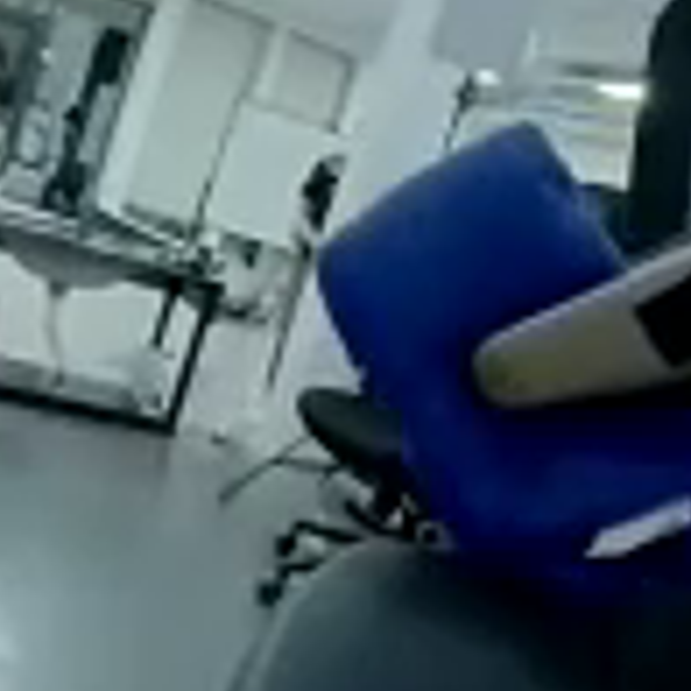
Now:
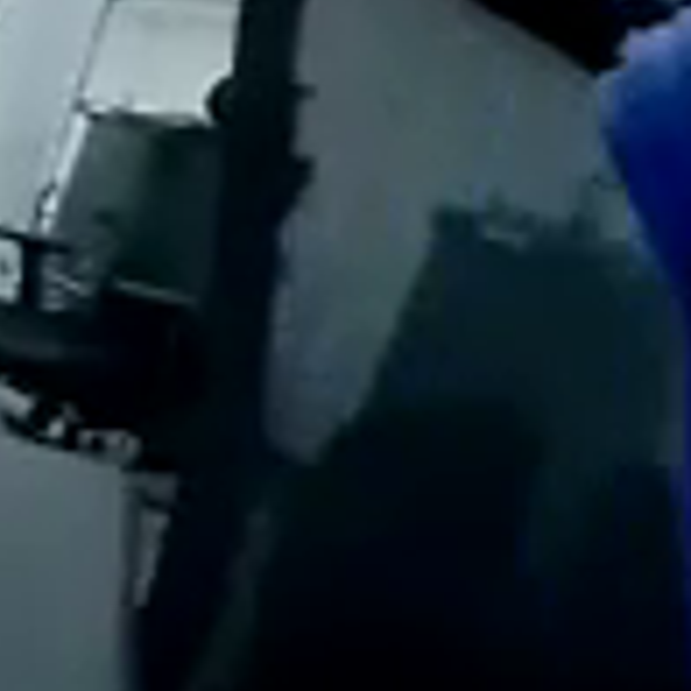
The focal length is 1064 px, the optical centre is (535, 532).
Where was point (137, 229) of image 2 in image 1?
hidden
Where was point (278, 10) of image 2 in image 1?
[680, 108]
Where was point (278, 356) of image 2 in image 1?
hidden
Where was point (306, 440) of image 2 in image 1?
out of view
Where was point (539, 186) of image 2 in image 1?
out of view
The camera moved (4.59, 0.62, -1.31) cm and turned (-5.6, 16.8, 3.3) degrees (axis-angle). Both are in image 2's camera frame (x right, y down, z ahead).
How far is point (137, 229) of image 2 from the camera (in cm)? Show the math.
In image 1: hidden, so can't triangulate
Depth by eye ≈ 270.5 cm
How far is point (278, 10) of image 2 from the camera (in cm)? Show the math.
In image 1: (680, 108)
Lens distortion: too large to triangulate
Depth by eye ≈ 50.6 cm
